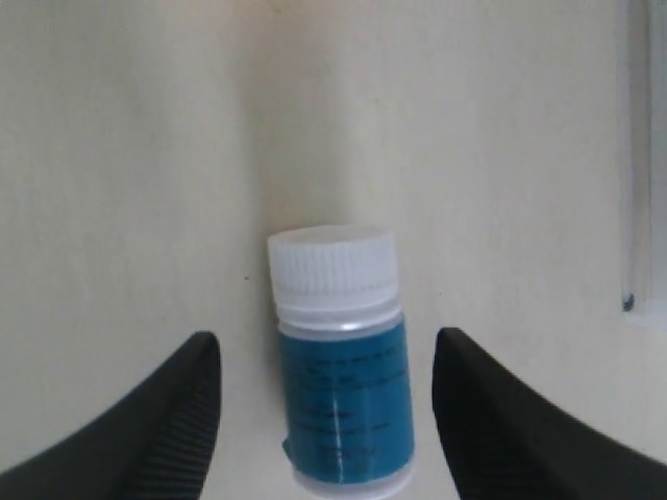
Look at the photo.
Suppose a fan blew on the whitish strip located at (x=638, y=155) from the side that faces the centre of the picture. Which way would it get pushed, left or right?
A) right
B) left
A
Would a stick that only spans the distance from the camera to the whitish strip located at (x=638, y=155) be long enough to touch the bottle located at (x=344, y=397) from the camera?
A) no
B) yes
B
To separate the bottle located at (x=344, y=397) from the whitish strip located at (x=638, y=155) by inserting the gripper between them, on which side of the bottle located at (x=344, y=397) does it enter in the image, left or right?
A) left
B) right
B
Looking from the bottom of the picture upward, is the bottle located at (x=344, y=397) seen earlier than the whitish strip located at (x=638, y=155)?
A) yes
B) no
A
